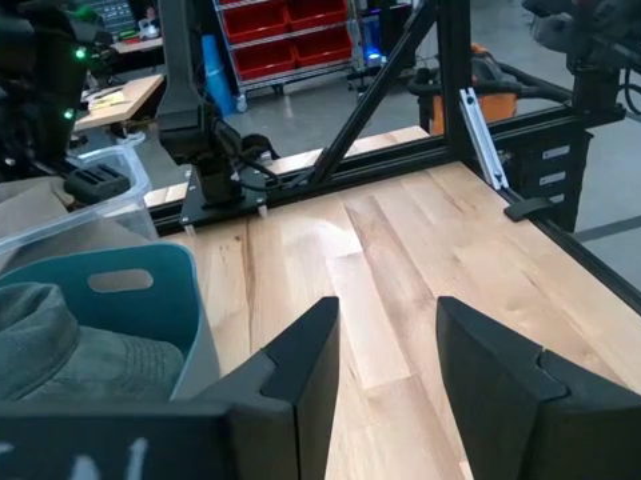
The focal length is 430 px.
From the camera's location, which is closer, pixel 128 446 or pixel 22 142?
pixel 128 446

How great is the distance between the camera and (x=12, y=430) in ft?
0.116

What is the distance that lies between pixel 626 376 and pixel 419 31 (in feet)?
1.513

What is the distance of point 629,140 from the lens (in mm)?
2185

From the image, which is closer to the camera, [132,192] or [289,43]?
[132,192]

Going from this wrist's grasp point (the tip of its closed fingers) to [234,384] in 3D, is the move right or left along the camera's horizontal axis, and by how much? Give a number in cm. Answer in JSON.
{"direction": "left", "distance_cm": 3.0}

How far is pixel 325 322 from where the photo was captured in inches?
3.49

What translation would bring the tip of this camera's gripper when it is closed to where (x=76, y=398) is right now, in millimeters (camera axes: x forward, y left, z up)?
(150, 159, -72)

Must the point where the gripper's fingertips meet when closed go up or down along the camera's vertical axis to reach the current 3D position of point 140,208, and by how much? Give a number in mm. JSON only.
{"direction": "up", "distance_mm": 51}

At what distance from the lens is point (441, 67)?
1.930ft

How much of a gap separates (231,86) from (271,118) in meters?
0.632

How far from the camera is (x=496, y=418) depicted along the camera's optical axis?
0.070m

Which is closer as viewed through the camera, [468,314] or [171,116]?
[468,314]

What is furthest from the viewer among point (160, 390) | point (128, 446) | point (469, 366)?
point (160, 390)

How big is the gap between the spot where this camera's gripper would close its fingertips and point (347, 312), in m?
0.324

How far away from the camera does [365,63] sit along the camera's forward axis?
4.037 meters

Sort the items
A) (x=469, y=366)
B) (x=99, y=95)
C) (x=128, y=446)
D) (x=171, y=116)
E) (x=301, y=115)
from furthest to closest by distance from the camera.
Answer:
1. (x=301, y=115)
2. (x=99, y=95)
3. (x=171, y=116)
4. (x=469, y=366)
5. (x=128, y=446)

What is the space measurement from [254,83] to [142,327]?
13.522 ft

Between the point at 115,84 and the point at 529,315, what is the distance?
2429 mm

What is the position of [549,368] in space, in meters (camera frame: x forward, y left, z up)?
(0.066, -0.036, -0.020)

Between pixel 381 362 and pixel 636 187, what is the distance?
2.019m

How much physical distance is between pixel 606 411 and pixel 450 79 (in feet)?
2.013

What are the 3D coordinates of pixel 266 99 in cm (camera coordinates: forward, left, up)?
(437.1, 53.1, 140.6)

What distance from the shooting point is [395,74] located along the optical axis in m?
0.582

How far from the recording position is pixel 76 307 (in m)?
0.406

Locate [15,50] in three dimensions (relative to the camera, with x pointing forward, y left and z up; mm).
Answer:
(345, 232, 145)

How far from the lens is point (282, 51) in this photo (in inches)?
161.70
